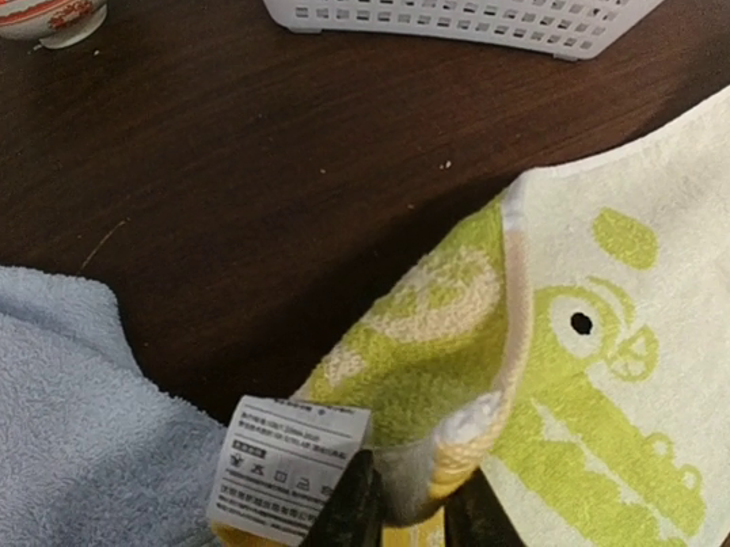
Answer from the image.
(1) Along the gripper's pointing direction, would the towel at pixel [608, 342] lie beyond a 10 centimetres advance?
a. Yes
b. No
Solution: b
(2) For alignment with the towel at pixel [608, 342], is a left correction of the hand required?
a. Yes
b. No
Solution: b
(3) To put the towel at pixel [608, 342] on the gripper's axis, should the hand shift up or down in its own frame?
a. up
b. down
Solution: b
